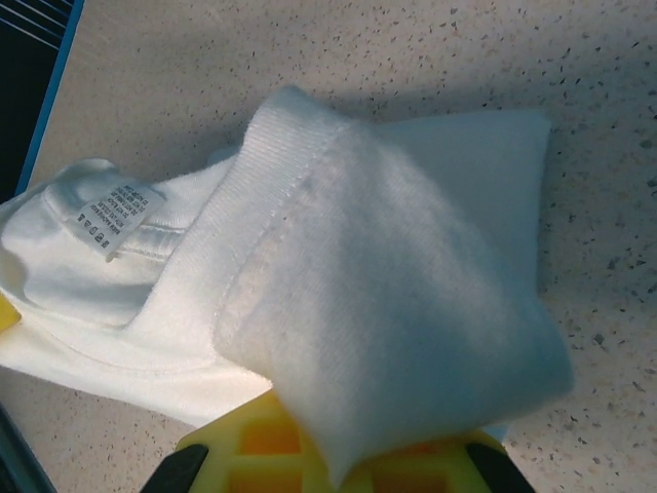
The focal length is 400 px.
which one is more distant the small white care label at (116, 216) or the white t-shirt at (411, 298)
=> small white care label
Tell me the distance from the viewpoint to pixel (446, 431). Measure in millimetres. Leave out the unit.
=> 65
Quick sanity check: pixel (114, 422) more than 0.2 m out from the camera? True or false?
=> true
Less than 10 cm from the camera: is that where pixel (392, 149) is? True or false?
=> true
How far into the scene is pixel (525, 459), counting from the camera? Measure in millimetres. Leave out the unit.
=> 170
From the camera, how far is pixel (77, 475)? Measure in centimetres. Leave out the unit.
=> 36.4
